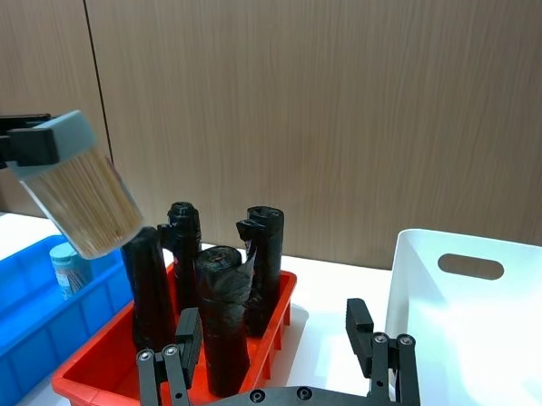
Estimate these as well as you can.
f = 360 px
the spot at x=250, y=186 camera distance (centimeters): 63.7
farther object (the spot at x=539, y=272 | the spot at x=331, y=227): spot at x=331, y=227
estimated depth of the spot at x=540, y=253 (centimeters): 44.2
